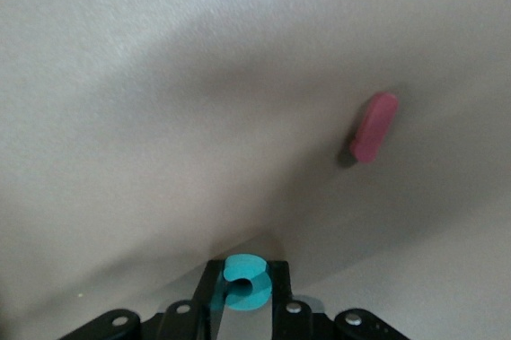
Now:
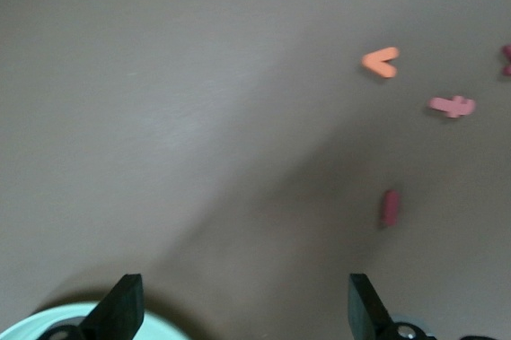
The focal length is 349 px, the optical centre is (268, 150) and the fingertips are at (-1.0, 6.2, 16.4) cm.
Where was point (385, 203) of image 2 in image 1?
[365, 118]
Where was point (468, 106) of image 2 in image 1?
out of view
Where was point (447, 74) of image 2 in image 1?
out of view
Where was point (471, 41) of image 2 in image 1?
out of view
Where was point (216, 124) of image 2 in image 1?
out of view
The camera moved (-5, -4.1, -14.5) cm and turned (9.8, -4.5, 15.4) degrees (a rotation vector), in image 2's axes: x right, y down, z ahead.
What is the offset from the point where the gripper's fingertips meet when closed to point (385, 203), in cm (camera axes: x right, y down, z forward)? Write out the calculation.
Match in image 1: (365, 118)
Lens distortion: small
Without the rotation = (365, 118) rotated by (-9.8, 4.5, -15.4) degrees = (390, 148)
Disparity in y = 148 - 203 = -55 px
Pixels from centre = 148 - 150 = -2 px
Depth = (focal length · move down - pixels from centre · move ahead) / disparity = (349 · (-4.1) - (-2) · (-14.5)) / (-55) = (-1430.9 - 29) / (-55) = -1459.9 / (-55) = 26.5 cm
Right of the camera = (x - centre x) · depth / focal length = (385 - 268) · 26.5 / 349 = 8.9 cm
Down from the camera = (y - centre y) · depth / focal length = (203 - 150) · 26.5 / 349 = 4.0 cm
Offset = (right, down, depth) - fingertips = (8.9, 4.0, 26.5) - (-1.0, 6.2, 16.4) = (9.9, -2.2, 10.1) cm
Would the fingertips close on that exact spot? no
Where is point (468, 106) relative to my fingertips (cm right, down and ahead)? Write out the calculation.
Match in image 1: out of view, so can't triangulate
Estimated depth ≈ 26.7 cm
Right of the camera = (x - centre x) · depth / focal length = (468 - 268) · 26.7 / 349 = 15.3 cm
Down from the camera = (y - centre y) · depth / focal length = (106 - 150) · 26.7 / 349 = -3.4 cm
Offset = (right, down, depth) - fingertips = (15.3, -3.4, 26.7) - (-1.0, 6.2, 16.4) = (16.3, -9.6, 10.3) cm
Would the fingertips close on that exact spot? no
